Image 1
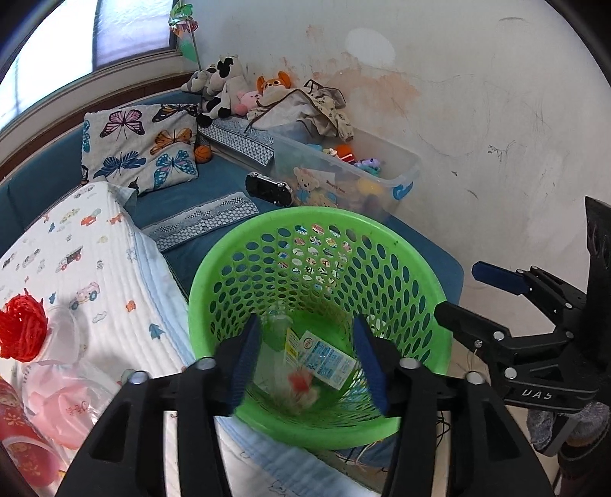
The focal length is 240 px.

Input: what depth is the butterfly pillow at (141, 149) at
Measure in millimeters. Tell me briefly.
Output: The camera is 752 millimetres from the butterfly pillow at (141, 149).
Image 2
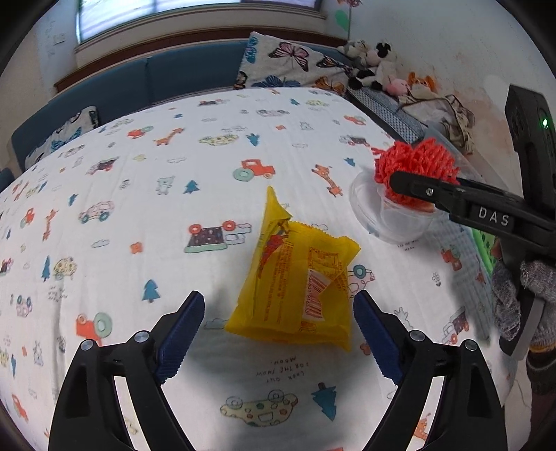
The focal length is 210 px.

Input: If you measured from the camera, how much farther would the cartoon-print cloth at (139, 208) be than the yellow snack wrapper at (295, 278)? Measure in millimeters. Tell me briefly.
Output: Just about 51 millimetres.
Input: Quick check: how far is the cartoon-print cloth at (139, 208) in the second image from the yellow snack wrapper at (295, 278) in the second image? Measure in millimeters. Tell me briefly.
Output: My estimate is 166 millimetres.
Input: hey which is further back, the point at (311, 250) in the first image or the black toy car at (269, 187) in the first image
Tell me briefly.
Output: That would be the black toy car at (269, 187) in the first image.
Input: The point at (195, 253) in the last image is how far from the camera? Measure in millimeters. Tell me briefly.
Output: Around 164 millimetres.
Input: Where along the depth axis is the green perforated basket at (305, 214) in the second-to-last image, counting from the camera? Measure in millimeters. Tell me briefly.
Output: 295 millimetres, roughly.
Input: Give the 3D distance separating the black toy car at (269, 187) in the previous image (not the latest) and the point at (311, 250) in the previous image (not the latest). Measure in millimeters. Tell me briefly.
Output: Around 497 millimetres.
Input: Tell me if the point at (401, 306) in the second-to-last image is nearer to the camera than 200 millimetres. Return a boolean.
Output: false
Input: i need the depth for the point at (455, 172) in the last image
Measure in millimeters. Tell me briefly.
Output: Maybe 117 millimetres.
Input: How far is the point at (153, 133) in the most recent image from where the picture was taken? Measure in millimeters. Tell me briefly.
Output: Somewhere near 253 millimetres.
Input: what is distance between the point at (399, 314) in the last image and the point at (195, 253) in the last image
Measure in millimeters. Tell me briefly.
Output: Best guess: 179 millimetres.
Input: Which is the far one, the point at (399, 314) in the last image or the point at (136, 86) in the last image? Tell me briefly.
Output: The point at (136, 86) in the last image is the farther one.
